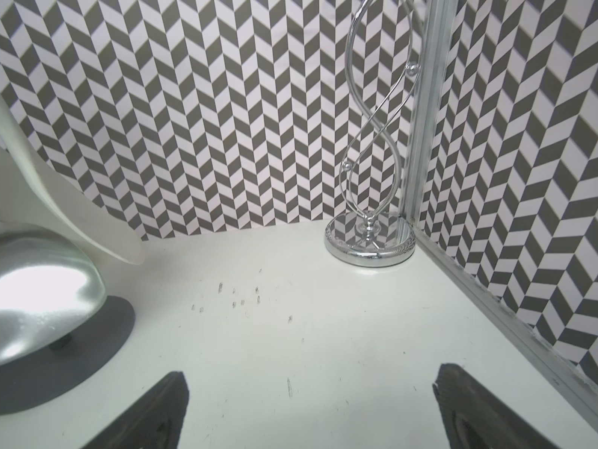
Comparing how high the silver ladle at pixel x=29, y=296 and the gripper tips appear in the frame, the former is higher.
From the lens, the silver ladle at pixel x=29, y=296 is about 20.4cm away.
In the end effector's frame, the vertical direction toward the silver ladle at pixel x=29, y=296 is down.
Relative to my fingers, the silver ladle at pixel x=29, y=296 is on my left.
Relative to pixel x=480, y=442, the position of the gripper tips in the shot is higher.
